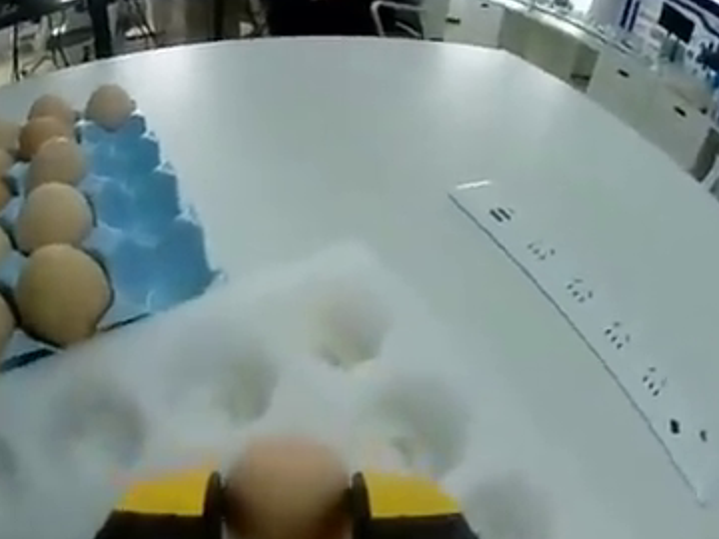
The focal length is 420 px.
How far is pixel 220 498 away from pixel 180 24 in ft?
9.191

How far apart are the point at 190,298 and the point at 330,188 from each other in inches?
5.95

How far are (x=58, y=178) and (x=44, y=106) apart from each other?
112 millimetres

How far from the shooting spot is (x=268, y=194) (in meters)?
0.273

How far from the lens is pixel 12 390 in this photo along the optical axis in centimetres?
11.2

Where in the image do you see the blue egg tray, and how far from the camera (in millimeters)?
(158, 236), 197 millimeters

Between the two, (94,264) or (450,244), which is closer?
(94,264)

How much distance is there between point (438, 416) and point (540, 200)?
0.856 ft

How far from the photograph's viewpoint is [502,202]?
325 mm

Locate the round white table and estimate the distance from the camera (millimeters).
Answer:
(342,156), 327 millimeters

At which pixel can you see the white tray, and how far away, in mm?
(102, 446), 111 mm

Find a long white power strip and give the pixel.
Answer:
(602, 330)

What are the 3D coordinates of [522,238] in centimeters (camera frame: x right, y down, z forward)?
(12.1, -2.3, 29.3)

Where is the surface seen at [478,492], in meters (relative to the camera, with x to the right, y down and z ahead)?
(0.044, 0.076, 0.128)

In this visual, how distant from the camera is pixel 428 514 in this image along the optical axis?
8.2cm

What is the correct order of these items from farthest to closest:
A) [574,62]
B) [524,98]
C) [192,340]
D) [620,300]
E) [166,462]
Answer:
[574,62]
[524,98]
[620,300]
[192,340]
[166,462]

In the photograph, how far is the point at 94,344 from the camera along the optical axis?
135mm

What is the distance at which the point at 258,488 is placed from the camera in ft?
0.328

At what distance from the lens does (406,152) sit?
1.155ft

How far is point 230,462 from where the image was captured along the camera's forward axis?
11.6cm

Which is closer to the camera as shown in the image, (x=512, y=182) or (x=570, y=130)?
(x=512, y=182)
